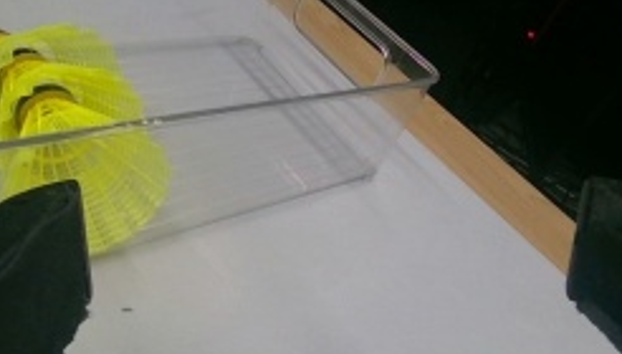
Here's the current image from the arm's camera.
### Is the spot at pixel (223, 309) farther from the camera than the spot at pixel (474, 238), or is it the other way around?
spot at pixel (474, 238)

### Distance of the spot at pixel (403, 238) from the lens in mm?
314

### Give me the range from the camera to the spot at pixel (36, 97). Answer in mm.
215

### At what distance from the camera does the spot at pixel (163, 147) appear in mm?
200

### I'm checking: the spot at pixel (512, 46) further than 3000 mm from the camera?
No

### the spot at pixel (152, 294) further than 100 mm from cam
Yes

